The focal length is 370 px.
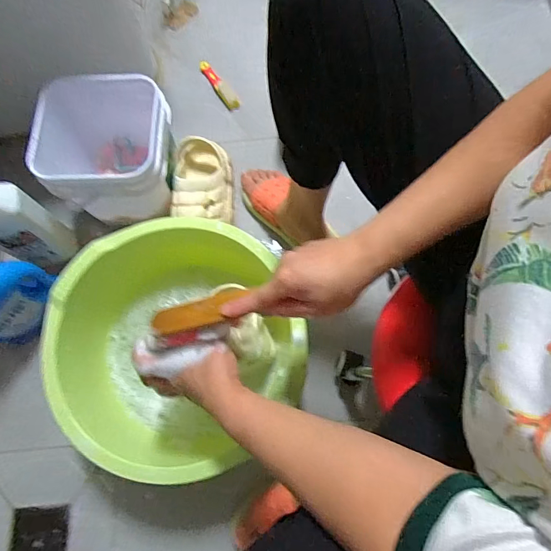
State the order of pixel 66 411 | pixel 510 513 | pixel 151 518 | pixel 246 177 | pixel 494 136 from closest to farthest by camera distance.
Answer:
pixel 510 513 < pixel 494 136 < pixel 66 411 < pixel 151 518 < pixel 246 177

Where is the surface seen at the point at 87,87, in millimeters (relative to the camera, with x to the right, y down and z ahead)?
(-325, -325, 633)

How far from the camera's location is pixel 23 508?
2.054ft

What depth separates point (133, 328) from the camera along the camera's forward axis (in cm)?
66.0

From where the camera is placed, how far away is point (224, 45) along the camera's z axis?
2.996 ft

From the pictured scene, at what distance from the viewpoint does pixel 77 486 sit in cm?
63.7

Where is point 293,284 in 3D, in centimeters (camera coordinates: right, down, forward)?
(1.7, 0.9, 34.8)

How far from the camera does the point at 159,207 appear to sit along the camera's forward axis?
0.670 meters

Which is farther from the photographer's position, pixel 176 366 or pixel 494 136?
pixel 176 366

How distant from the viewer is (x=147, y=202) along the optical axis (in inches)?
25.52

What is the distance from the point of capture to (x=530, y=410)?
0.182 metres

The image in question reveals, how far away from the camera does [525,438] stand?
0.582 ft

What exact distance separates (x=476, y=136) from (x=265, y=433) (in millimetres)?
316

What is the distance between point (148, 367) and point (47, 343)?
198 millimetres

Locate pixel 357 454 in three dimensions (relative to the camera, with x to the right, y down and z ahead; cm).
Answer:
(6.2, 13.6, 27.9)

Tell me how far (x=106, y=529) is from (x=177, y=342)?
0.439 m

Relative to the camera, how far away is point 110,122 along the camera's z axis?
2.286ft

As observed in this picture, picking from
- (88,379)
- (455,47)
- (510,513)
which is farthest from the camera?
(88,379)

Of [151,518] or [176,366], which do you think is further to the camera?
[151,518]

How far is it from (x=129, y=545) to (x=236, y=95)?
0.914 meters

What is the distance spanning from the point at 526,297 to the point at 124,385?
617 millimetres

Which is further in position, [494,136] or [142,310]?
[142,310]

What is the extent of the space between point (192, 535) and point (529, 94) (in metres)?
0.735
